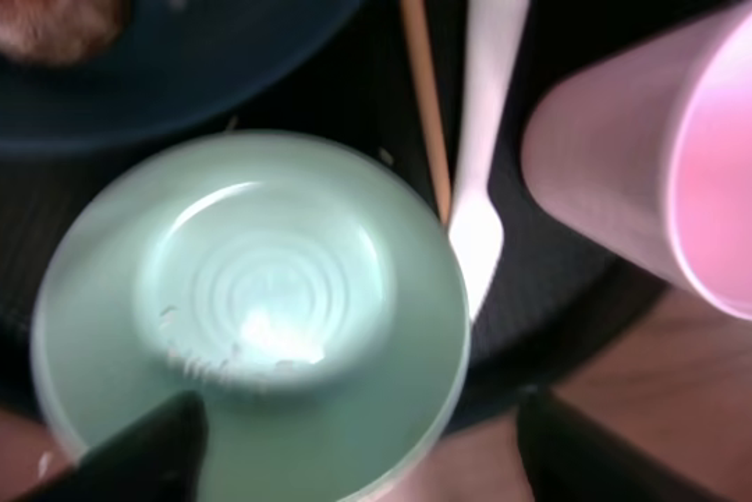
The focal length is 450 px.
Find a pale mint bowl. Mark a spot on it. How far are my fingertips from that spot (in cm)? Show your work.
Where the fingertips would meet: pixel (358, 411), depth ≈ 9.5 cm
Pale mint bowl: pixel (255, 299), depth ≈ 16.3 cm
Forward = object depth - fingertip depth = 16.3 - 9.5 = 6.8 cm
Right of the fingertips ≈ -3.8 cm
Down from the fingertips ≈ -1.7 cm
Distance = √(forward² + right² + down²) = √(6.8² + (-3.8)² + (-1.7)²) = 8.0 cm
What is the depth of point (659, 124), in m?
0.100
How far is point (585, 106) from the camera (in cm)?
13.4
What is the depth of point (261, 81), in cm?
11.0
